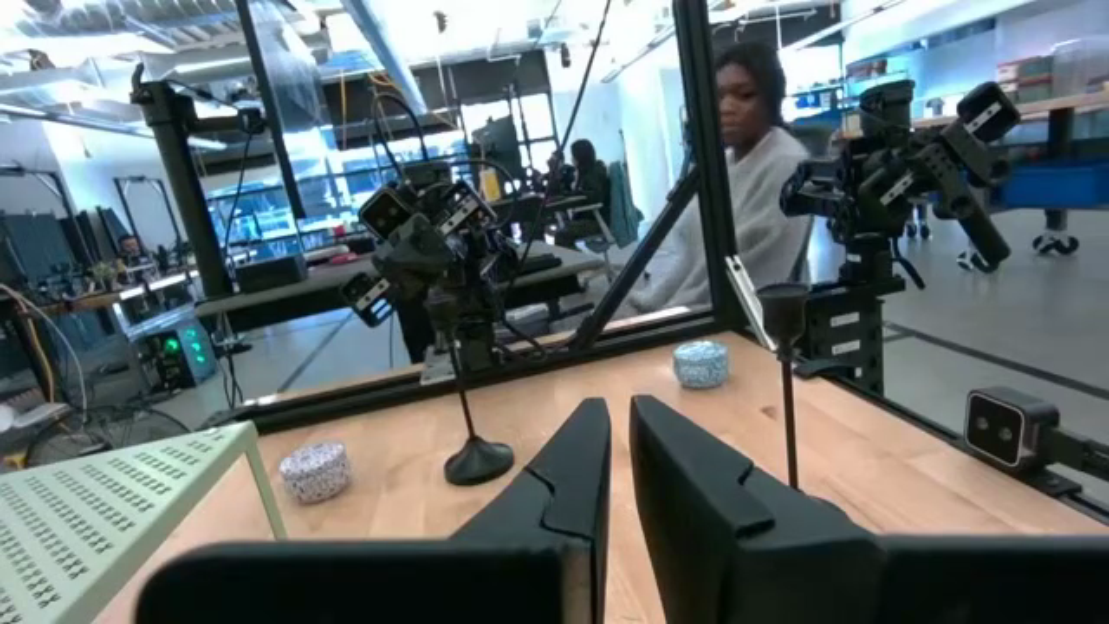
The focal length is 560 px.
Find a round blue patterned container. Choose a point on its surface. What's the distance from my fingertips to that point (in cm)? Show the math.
Where the fingertips would meet: pixel (611, 415), depth ≈ 11.0 cm
Round blue patterned container: pixel (699, 356), depth ≈ 62.5 cm
Ahead = object depth − fingertip depth = 62.5 − 11.0 = 51.5 cm
Right of the fingertips ≈ 14.5 cm
Down from the fingertips ≈ 2.4 cm
Total distance = √(ahead² + right² + down²) = √(51.5² + 14.5² + 2.4²) = 53.6 cm
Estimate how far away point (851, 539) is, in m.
0.039
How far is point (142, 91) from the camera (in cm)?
95.9
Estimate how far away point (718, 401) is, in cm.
59.0
